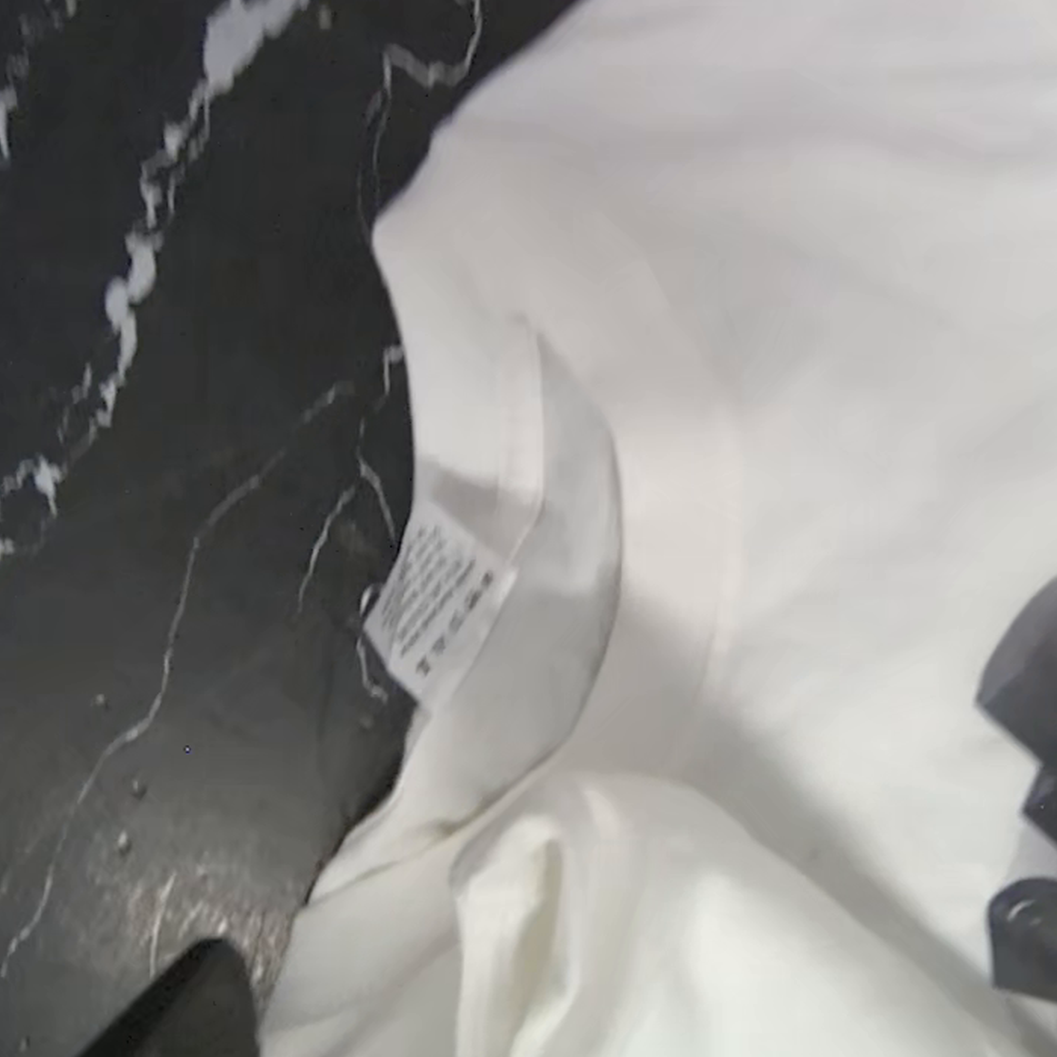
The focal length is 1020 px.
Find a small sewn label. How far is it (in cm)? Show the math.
Location: (446, 587)
Edges: (386, 583), (487, 632)
Size in pixels = √((487 - 386)² + (632 - 583)²) = 112 px
True size ≈ 2.3 cm
Depth = focal length × true size / size in pixels = 1020 × 2.3 / 112 = 20.9 cm
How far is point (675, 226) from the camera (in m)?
0.23
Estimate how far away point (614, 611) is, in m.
0.22
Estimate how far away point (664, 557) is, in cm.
22.5
